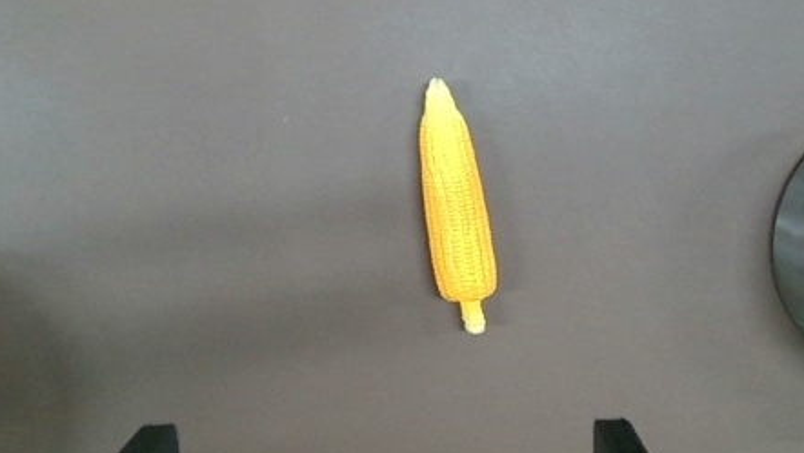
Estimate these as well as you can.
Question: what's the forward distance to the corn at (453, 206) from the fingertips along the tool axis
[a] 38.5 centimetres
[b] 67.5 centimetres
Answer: a

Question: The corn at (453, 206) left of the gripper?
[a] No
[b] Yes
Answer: a

